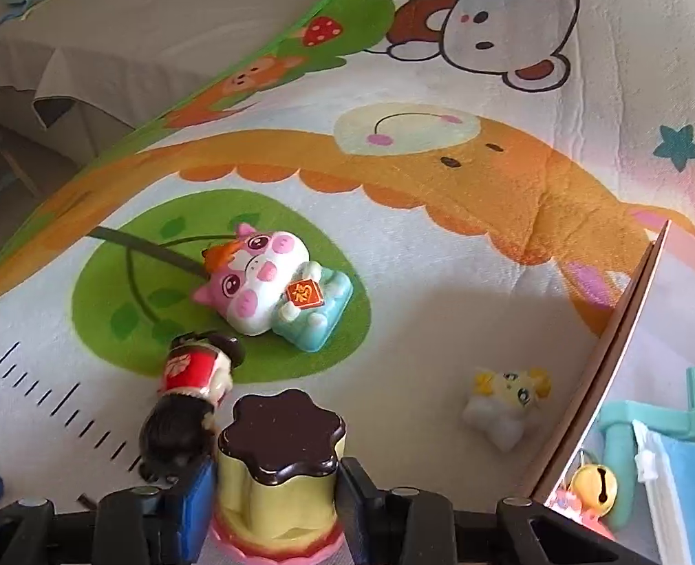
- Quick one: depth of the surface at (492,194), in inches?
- Around 13.2 inches.
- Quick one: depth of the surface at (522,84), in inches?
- Around 18.9 inches.
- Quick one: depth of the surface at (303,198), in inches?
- Around 12.4 inches.
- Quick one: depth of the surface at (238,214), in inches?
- Around 12.0 inches.
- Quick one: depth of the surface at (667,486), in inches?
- Around 6.4 inches.
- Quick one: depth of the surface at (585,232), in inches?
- Around 12.5 inches.
